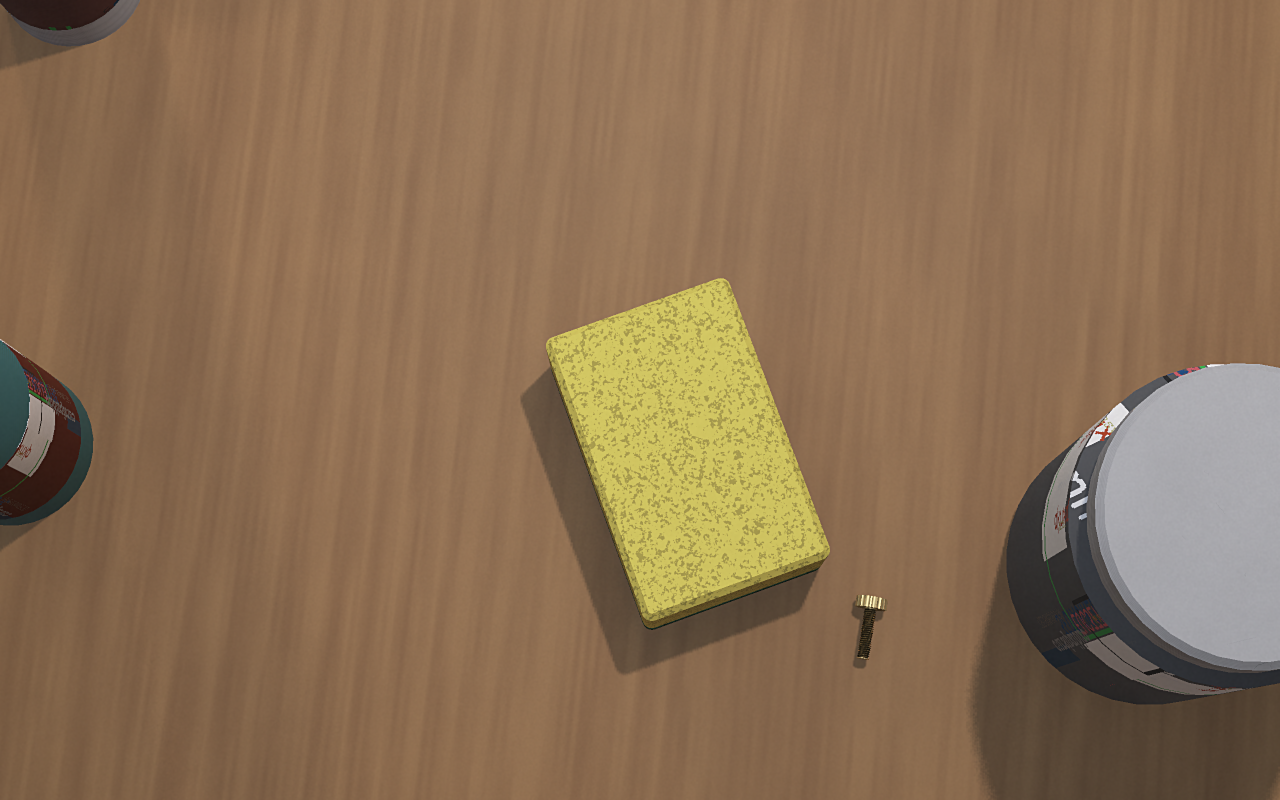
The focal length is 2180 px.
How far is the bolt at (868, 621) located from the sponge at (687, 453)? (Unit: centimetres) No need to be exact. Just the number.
8

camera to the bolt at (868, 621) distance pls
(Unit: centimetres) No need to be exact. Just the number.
66

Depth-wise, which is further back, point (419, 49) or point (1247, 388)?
point (419, 49)

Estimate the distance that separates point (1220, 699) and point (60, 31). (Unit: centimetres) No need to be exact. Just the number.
42

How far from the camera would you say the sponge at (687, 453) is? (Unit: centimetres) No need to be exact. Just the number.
64

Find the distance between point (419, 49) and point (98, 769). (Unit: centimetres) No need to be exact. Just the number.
25

